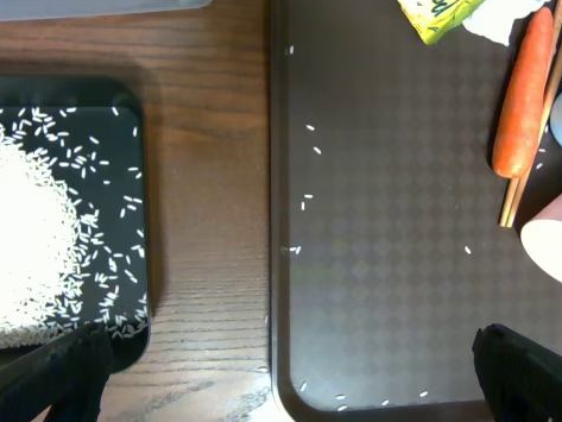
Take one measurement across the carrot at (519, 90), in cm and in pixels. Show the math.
Real size ≈ 2.6 cm
Edges: (507, 88), (543, 96)
Size in the image = √((543 - 507)² + (96 - 88)²) = 37 px
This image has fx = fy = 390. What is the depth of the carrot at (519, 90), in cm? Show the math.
Distance = focal length × real size / size in the image = 390 × 2.6 / 37 = 27.4 cm
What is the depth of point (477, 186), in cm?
31.1
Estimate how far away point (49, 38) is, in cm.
26.8
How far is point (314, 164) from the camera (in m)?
0.29
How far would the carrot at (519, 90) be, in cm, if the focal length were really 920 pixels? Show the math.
Distance = focal length × real size / size in the image = 920 × 2.6 / 37 = 64.6 cm
